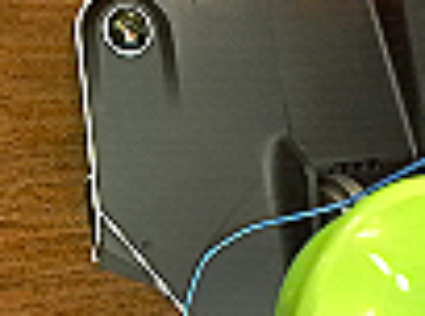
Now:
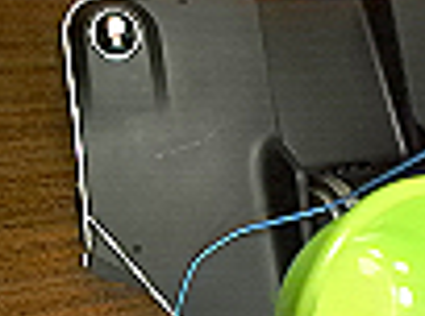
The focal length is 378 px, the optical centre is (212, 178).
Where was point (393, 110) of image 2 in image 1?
[404, 109]
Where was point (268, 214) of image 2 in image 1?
[280, 210]
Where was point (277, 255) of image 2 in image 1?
[285, 252]
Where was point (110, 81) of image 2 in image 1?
[122, 77]
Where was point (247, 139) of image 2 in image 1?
[258, 137]
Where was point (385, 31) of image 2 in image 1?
[397, 29]
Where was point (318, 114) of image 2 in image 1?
[329, 112]
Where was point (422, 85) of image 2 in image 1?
out of view
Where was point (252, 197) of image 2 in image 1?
[262, 194]
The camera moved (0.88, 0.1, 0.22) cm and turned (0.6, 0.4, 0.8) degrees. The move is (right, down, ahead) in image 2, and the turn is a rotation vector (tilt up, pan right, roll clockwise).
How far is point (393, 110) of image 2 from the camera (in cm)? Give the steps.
Same point in image 1: (404, 109)
Lens distortion: small
Without the rotation = (404, 109) rotated by (-0.6, -0.4, -0.8) degrees = (399, 111)
Disparity in x = 399 - 393 = 6 px, too small to triangulate
Depth by eye ≈ 51.7 cm
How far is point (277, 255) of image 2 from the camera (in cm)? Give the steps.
Same point in image 1: (285, 252)
Lens distortion: small
Without the rotation = (285, 252) rotated by (-0.6, -0.4, -0.8) degrees = (283, 255)
Disparity in x = 283 - 277 = 6 px, too small to triangulate
Depth by eye ≈ 41.4 cm
